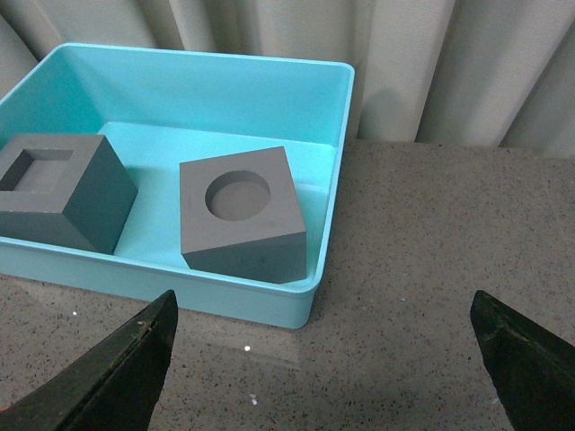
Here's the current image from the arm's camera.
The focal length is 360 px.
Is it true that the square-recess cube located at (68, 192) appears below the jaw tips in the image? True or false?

False.

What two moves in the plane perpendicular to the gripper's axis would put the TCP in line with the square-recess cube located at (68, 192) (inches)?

Left 7.2 in, down 2.1 in.

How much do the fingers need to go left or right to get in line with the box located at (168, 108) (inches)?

Left 5.9 in.

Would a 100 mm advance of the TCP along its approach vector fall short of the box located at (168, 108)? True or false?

True.

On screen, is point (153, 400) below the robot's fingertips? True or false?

True.

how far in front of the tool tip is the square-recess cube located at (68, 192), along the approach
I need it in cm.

17.9 cm.

